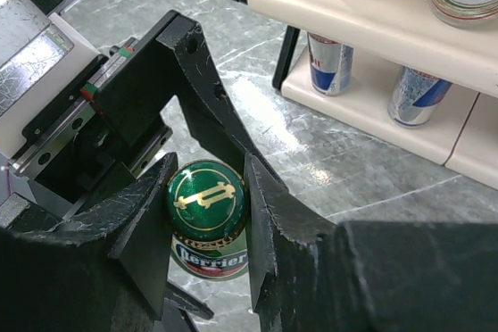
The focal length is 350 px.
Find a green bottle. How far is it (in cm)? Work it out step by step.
Pixel: (207, 202)
Edges: (170, 219), (246, 219)
Apparent span = 246 - 170 = 76 px
Actual span: about 2.5 cm
Distance from the camera = focal length * actual span / apparent span = 350 * 2.5 / 76 = 11.5 cm
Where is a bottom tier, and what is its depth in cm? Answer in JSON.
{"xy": [360, 108], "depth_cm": 46.8}
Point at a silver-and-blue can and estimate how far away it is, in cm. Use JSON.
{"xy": [419, 92], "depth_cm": 35.8}
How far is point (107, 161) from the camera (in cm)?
18.5
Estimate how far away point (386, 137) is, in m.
0.457
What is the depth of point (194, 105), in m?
0.194
